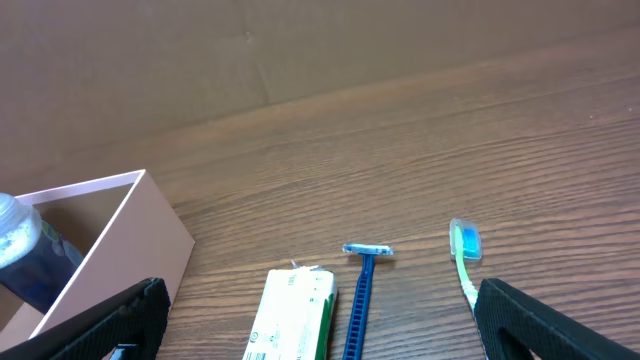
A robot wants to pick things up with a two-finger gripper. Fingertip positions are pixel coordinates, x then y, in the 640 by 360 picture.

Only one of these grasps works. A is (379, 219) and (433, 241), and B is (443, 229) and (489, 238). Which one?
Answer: B

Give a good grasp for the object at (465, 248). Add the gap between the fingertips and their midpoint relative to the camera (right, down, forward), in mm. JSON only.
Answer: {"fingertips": [[427, 245], [503, 257]], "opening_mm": 59, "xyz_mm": [125, 62, 274]}

